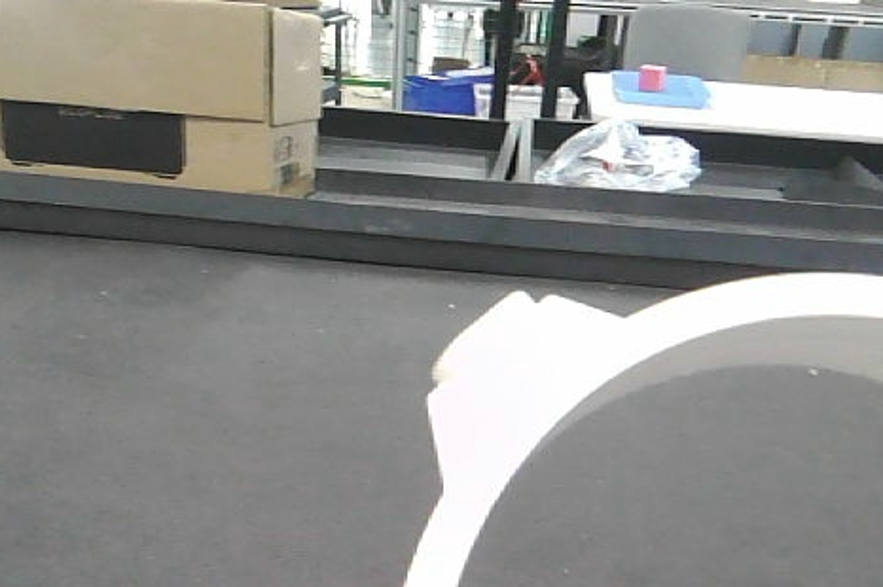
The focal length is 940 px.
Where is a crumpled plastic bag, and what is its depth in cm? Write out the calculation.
Pixel: (612, 156)
Endpoints: (555, 149), (699, 160)
Apparent size = √((699 - 555)² + (160 - 149)²) = 144 px
True size ≈ 27.5 cm
Distance from the camera = focal length · true size / apparent size = 940 · 27.5 / 144 = 179.5 cm
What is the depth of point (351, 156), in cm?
197.3
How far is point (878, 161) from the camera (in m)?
1.945
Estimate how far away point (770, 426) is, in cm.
87.2
